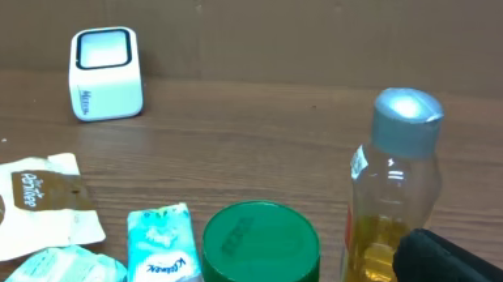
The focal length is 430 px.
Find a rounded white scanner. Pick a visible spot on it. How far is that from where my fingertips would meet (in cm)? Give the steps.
Where the fingertips would meet: at (196, 249), depth: about 9.5 cm
Rounded white scanner: at (103, 76), depth: about 52.5 cm
Ahead = object depth - fingertip depth = 52.5 - 9.5 = 43.0 cm
Right of the fingertips: about -11.6 cm
Down from the fingertips: about -5.6 cm
Distance = sqrt(ahead^2 + right^2 + down^2) = sqrt(43.0^2 + (-11.6)^2 + (-5.6)^2) = 44.9 cm
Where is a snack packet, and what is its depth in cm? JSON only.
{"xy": [20, 201], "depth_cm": 34.9}
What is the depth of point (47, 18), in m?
0.686
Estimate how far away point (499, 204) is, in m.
0.370
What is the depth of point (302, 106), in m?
0.555
